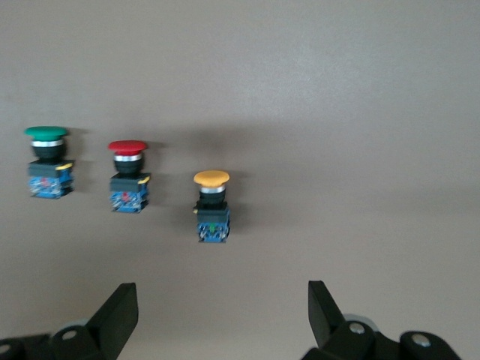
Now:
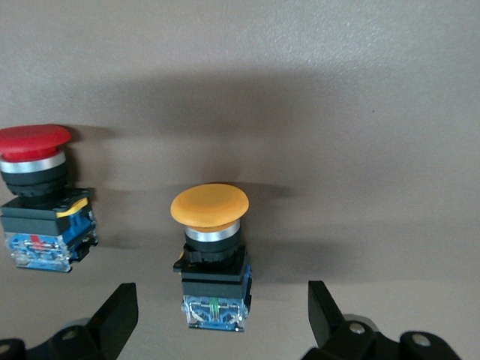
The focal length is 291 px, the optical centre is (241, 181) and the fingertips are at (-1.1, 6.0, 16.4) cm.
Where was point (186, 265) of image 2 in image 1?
[200, 206]
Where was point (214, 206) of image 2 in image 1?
[214, 176]
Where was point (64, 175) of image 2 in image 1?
[140, 164]
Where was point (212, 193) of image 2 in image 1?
[213, 172]
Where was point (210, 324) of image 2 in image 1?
[209, 239]
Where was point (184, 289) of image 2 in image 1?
[198, 219]
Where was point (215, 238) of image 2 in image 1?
[214, 191]
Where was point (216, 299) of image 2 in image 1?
[213, 224]
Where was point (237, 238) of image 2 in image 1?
[223, 193]
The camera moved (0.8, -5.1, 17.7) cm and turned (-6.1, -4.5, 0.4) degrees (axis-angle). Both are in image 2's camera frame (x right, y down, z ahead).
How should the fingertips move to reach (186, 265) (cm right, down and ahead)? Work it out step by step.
In image 1: (200, 206)
Lens distortion: small
With the camera's turn undone = (200, 206) rotated by (6.1, 4.5, -0.4) degrees = (223, 175)
Parallax in y = 175 - 265 = -90 px
Pixels from centre = 175 - 181 = -6 px
Depth = (focal length * move down - pixels from centre * move ahead) / parallax = (291 * (-5.1) - (-6) * 17.7) / (-90) = (-1484.1 - (-106.2)) / (-90) = -1377.9 / (-90) = 15.3 cm
Right of the camera = (x - centre x) * depth / focal length = (186 - 241) * 15.3 / 291 = -2.9 cm
Down from the camera = (y - centre y) * depth / focal length = (265 - 181) * 15.3 / 291 = 4.4 cm
Offset = (right, down, depth) - fingertips = (-2.9, 4.4, 15.3) - (-1.1, 6.0, 16.4) = (-1.8, -1.6, -1.1) cm
Between the fingers? maybe
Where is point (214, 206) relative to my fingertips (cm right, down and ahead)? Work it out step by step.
In image 1: (214, 176)
Lens distortion: small
With the camera's turn undone = (214, 176) rotated by (6.1, 4.5, -0.4) degrees = (237, 145)
Parallax in y = 145 - 206 = -61 px
Pixels from centre = 145 - 181 = -36 px
Depth = (focal length * move down - pixels from centre * move ahead) / parallax = (291 * (-5.1) - (-36) * 17.7) / (-61) = (-1484.1 - (-637.2)) / (-61) = -846.9 / (-61) = 13.9 cm
Right of the camera = (x - centre x) * depth / focal length = (214 - 241) * 13.9 / 291 = -1.3 cm
Down from the camera = (y - centre y) * depth / focal length = (206 - 181) * 13.9 / 291 = 1.2 cm
Offset = (right, down, depth) - fingertips = (-1.3, 1.2, 13.9) - (-1.1, 6.0, 16.4) = (-0.2, -4.8, -2.5) cm
Between the fingers? no
